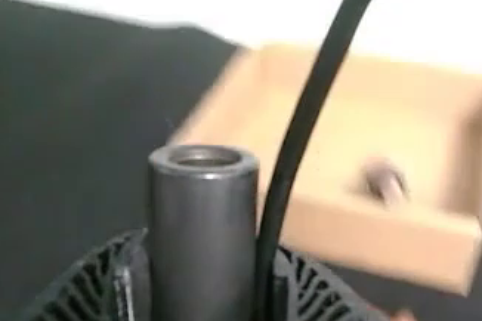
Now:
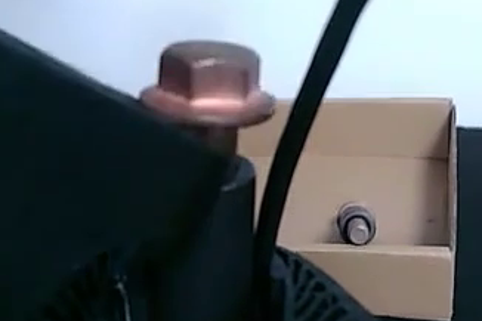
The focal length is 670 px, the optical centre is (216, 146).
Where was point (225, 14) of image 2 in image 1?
out of view
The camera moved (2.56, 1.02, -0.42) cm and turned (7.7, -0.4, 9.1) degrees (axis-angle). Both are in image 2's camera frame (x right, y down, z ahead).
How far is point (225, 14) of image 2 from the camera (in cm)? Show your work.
Same point in image 1: out of view, so can't triangulate
Depth ≈ 47.8 cm
